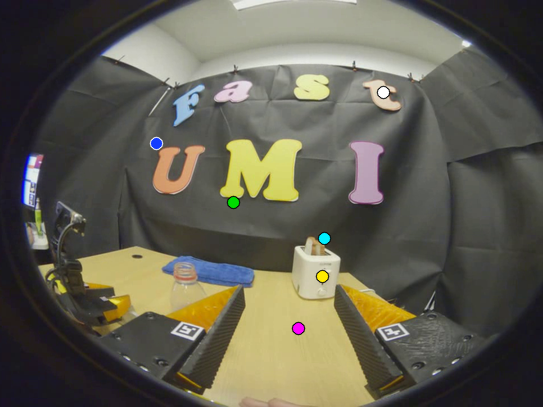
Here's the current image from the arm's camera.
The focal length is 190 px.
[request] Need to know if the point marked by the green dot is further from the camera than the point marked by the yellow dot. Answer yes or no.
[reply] yes
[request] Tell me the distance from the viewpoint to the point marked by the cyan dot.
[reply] Approximately 28.3 inches.
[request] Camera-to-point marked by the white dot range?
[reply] 26.6 inches.
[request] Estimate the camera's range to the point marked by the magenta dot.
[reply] That's 13.0 inches.
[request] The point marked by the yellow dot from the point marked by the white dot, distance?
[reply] About 41.7 inches apart.
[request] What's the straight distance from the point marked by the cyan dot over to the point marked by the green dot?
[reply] Around 17.1 inches.
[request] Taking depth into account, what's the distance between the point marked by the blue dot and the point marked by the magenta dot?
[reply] It's about 53.4 inches.
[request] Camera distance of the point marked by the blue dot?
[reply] I'd estimate 39.9 inches.
